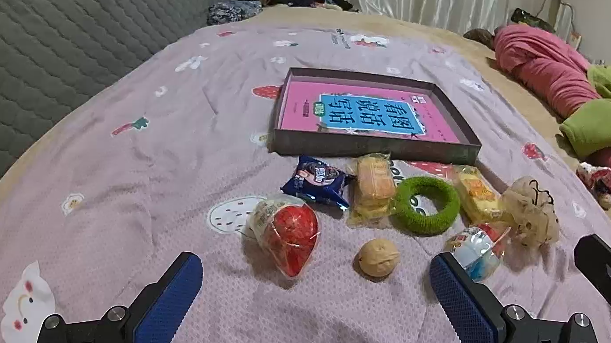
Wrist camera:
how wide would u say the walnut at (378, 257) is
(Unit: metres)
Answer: 0.035 m
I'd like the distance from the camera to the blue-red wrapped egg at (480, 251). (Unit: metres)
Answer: 0.179 m
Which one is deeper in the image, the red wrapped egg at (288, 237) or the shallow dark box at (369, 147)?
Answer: the shallow dark box
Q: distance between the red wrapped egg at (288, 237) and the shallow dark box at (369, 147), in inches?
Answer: 7.7 in
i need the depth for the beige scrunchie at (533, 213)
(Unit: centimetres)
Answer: 20.6 cm
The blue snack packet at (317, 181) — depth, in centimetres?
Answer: 27.5 cm
